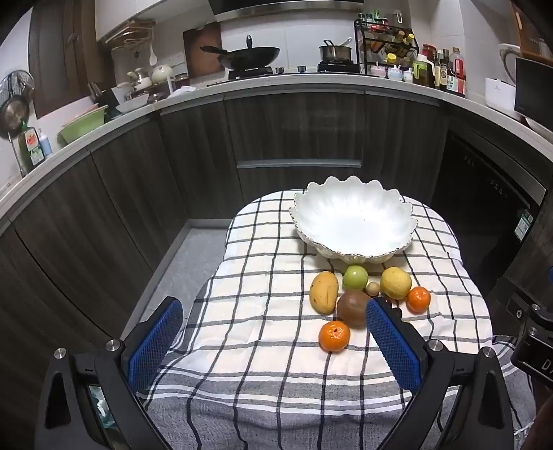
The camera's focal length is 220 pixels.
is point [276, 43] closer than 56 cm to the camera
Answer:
no
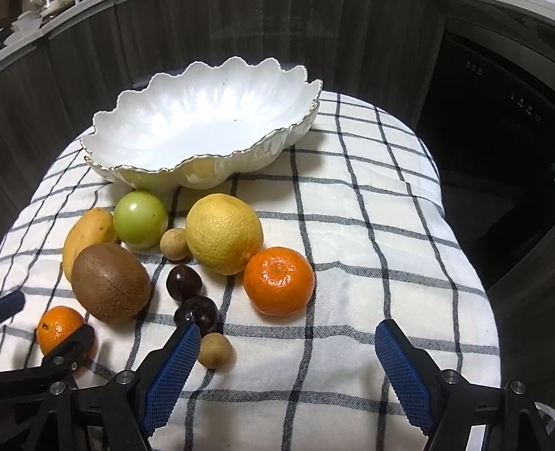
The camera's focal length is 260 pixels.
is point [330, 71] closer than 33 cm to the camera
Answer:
no
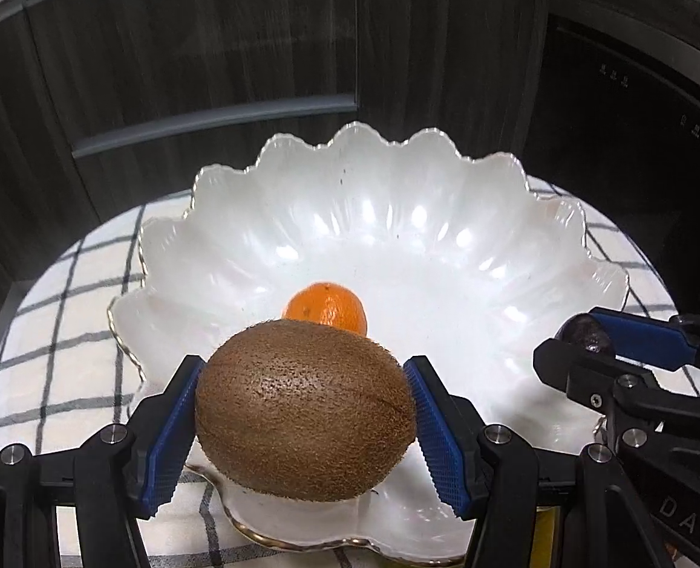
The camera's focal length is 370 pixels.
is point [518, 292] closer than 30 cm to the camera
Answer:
yes
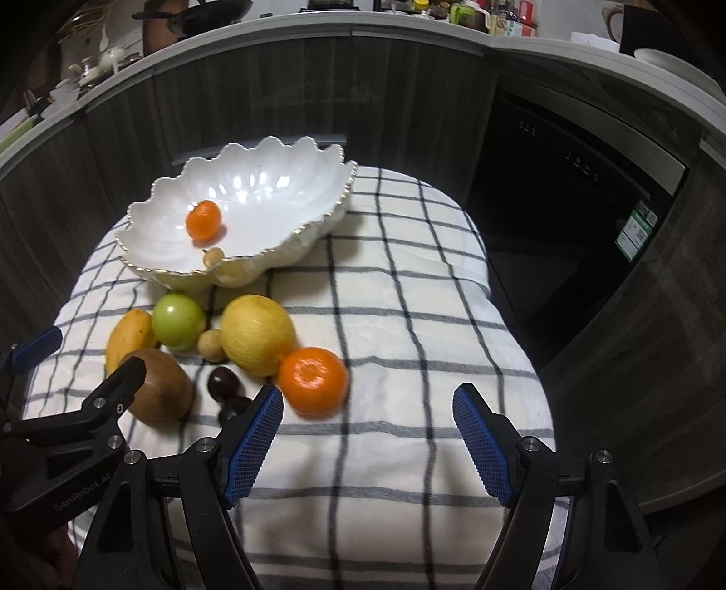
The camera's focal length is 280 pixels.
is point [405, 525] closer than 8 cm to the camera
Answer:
no
